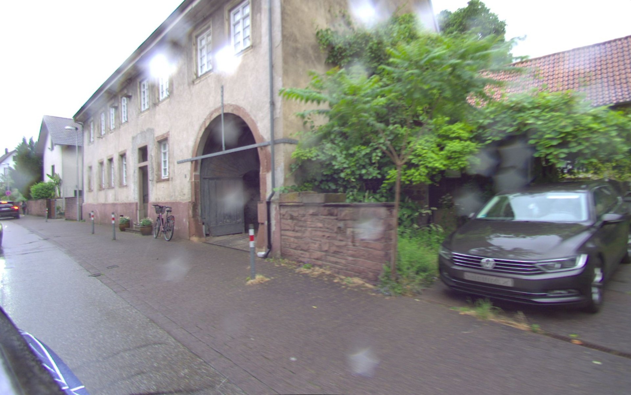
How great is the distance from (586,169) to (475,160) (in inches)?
318

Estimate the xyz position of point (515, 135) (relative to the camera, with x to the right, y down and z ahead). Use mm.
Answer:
(4658, -1355, 7468)

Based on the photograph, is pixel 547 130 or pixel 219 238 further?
pixel 219 238

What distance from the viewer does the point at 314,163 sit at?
7.85m

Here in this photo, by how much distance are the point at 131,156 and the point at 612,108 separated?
16.2 metres

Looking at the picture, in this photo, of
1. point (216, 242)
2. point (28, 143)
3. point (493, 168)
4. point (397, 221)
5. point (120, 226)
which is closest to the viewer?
point (397, 221)

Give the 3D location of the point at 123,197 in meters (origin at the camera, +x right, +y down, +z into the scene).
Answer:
(-8.90, 0.03, 15.62)

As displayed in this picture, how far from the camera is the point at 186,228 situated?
10.7 metres

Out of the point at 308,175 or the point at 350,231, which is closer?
the point at 350,231

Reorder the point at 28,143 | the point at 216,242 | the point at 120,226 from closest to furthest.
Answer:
the point at 216,242
the point at 120,226
the point at 28,143

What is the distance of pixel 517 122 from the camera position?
6947mm

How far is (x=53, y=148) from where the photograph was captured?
3196 cm

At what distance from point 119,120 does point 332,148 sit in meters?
14.0

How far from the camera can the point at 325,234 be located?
19.6 feet

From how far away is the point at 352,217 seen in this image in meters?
5.41

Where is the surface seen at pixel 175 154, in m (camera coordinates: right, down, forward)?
(-4.71, -1.42, 11.41)

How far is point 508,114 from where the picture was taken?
22.2 ft

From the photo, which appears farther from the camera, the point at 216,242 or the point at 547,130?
the point at 216,242

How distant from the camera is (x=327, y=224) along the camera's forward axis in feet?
19.5

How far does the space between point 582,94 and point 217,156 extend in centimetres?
956

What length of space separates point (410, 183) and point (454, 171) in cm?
124

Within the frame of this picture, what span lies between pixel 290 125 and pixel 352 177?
1854 millimetres

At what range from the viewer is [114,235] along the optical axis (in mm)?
12826
